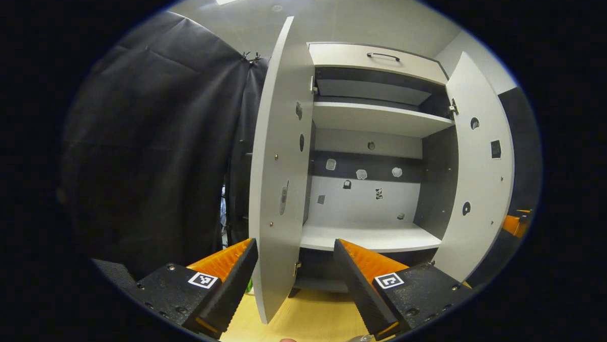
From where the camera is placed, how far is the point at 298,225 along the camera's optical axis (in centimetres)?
35.2

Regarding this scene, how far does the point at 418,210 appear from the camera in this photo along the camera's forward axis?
21.95 inches

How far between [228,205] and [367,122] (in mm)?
768

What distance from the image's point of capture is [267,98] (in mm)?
164

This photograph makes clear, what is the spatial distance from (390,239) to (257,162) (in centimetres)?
52.4

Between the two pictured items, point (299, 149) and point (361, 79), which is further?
point (361, 79)

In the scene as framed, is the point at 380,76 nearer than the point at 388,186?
Yes

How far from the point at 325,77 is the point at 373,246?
0.66 m

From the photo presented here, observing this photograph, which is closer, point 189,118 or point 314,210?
point 189,118

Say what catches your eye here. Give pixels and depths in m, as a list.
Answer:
- grey cabinet [374, 117]: 0.466 m

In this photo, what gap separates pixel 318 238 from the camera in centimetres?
46.2

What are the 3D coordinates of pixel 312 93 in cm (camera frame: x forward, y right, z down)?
(39.3, 2.6, -23.9)

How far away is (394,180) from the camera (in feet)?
2.00

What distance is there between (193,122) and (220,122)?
16.2 centimetres

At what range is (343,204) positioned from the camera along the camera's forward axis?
2.182 feet

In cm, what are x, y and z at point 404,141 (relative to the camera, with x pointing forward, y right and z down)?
(59.6, 43.7, -14.2)

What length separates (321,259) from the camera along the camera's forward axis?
1.866ft

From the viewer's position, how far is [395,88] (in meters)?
0.47
